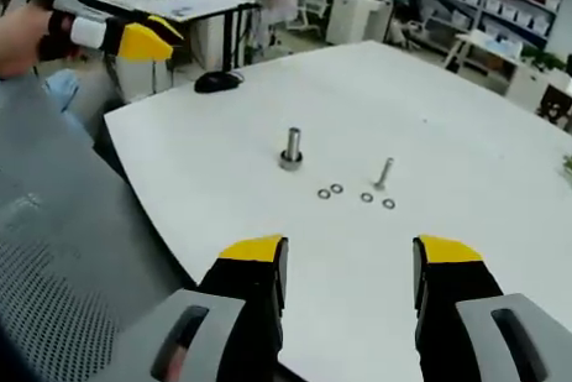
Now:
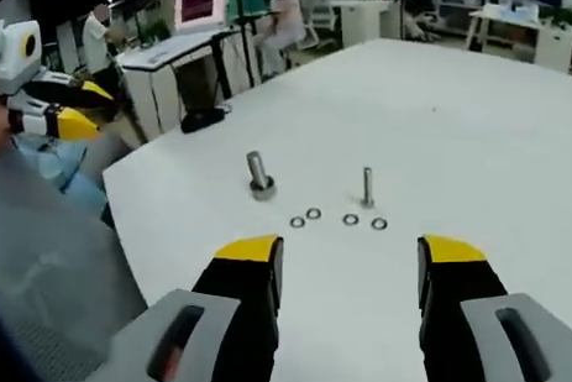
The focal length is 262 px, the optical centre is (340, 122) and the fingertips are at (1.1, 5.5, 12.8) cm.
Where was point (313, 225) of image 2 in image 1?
[334, 199]
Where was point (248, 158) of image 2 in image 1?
[289, 133]
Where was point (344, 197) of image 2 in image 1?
[361, 178]
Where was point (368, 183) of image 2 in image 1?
[387, 170]
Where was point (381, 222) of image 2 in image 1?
[390, 203]
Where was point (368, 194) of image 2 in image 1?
[383, 179]
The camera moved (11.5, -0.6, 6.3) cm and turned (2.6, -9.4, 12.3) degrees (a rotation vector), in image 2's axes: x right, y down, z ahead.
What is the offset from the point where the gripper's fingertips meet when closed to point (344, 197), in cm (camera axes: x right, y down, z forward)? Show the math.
In image 1: (361, 178)
Lens distortion: small
Without the rotation = (361, 178) rotated by (-2.6, 9.4, -12.3) degrees = (419, 182)
Shift in x = 419 - 344 = 75 px
Pixels from centre = 419 - 340 = 79 px
Depth = (focal length × move right - pixels from centre × move ahead) / shift = (262 × 11.5 - 79 × 6.3) / 75 = (3013 - 497.7) / 75 = 2515.3 / 75 = 33.5 cm
Right of the camera ≈ 0.5 cm
Down from the camera ≈ 9.8 cm
From the fingertips = (right, down, depth) - fingertips = (0.5, 9.8, 33.5) - (1.1, 5.5, 12.8) = (-0.6, 4.3, 20.7) cm
Between the fingers? no
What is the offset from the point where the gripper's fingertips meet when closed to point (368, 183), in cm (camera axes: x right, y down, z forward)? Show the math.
In image 1: (387, 170)
Lens distortion: small
Without the rotation = (387, 170) rotated by (-2.6, 9.4, -12.3) degrees = (445, 168)
Shift in x = 445 - 368 = 77 px
Pixels from centre = 445 - 340 = 105 px
Depth = (focal length × move right - pixels from centre × move ahead) / shift = (262 × 11.5 - 105 × 6.3) / 77 = (3013 - 661.5) / 77 = 2351.5 / 77 = 30.5 cm
Right of the camera ≈ 3.4 cm
Down from the camera ≈ 7.3 cm
From the fingertips = (right, down, depth) - fingertips = (3.4, 7.3, 30.5) - (1.1, 5.5, 12.8) = (2.3, 1.8, 17.7) cm
Between the fingers? no
